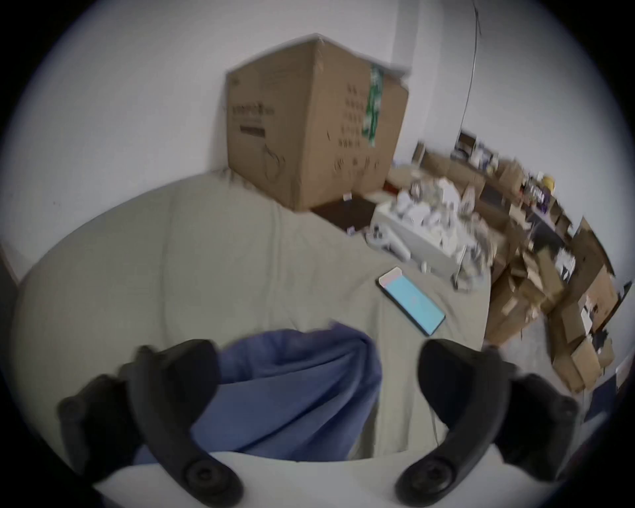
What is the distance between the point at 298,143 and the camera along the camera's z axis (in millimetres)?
444

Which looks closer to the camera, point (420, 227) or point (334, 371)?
point (334, 371)

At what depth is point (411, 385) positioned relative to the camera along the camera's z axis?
227 mm

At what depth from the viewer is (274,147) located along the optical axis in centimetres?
52.3

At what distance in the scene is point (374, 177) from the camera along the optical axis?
0.73 metres

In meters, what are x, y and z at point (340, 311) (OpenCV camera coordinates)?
(0.040, 0.100, 0.320)

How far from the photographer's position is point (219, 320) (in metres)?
0.26

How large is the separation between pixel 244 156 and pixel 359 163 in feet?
1.54

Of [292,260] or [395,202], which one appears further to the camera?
[395,202]

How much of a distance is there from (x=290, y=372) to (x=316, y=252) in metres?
0.27

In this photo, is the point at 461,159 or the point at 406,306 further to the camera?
the point at 461,159

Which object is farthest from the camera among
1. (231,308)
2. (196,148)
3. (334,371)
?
(196,148)

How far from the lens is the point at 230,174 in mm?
722

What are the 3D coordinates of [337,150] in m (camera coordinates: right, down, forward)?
(0.058, -0.311, 0.508)

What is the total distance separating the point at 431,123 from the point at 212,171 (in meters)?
2.64

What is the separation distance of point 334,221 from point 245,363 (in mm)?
434

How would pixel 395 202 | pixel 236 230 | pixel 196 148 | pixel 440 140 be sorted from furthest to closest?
pixel 440 140
pixel 196 148
pixel 395 202
pixel 236 230

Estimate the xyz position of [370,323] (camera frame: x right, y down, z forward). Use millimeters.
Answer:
(93, 122, 309)

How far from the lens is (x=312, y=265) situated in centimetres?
39.3

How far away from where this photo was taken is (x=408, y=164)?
1.21 metres

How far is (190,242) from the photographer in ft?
1.24

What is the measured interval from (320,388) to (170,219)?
1.839 ft

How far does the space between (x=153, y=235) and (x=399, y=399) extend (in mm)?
637
